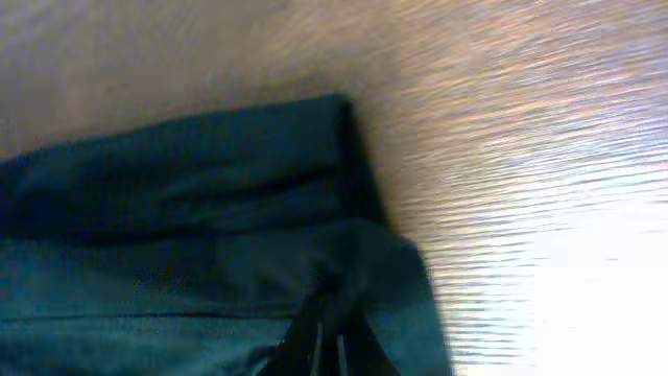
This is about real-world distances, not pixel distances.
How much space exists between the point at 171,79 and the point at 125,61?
0.073ft

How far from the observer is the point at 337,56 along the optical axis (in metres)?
0.10

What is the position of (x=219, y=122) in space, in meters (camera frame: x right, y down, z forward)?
(-0.041, -0.023, 0.123)

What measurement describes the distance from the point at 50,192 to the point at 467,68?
0.18 metres

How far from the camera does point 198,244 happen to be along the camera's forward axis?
138 mm

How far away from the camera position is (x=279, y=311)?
12.8 cm

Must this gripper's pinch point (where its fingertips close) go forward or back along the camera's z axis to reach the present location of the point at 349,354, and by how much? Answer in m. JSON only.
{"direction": "back", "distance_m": 0.034}

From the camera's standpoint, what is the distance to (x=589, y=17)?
0.09 meters

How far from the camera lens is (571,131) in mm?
90

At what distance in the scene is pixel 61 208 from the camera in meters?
0.16

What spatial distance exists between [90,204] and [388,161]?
13.5 centimetres

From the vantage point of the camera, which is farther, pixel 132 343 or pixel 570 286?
pixel 132 343

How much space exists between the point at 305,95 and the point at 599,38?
8.1cm

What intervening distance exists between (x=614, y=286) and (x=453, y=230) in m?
0.04

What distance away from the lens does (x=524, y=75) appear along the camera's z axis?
0.09 metres

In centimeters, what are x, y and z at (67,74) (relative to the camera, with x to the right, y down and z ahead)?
(-10.9, -4.6, 13.9)

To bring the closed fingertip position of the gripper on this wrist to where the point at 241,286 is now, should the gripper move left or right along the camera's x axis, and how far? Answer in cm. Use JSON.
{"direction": "left", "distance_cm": 3.5}

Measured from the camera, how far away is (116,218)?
0.15m

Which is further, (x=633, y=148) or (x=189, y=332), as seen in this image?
(x=189, y=332)

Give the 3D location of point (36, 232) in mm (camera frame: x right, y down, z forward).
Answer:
(-144, 22, 164)

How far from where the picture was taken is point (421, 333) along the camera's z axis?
113 mm

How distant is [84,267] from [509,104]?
18.9 cm

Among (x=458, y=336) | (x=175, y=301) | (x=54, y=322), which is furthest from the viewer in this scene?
(x=54, y=322)

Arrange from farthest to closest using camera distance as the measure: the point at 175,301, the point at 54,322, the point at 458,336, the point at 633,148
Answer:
1. the point at 54,322
2. the point at 175,301
3. the point at 458,336
4. the point at 633,148

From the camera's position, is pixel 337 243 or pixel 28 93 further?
pixel 28 93

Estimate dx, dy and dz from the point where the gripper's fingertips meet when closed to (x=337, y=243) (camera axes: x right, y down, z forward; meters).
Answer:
(0.003, -0.015, 0.023)

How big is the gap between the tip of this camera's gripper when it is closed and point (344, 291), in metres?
0.02
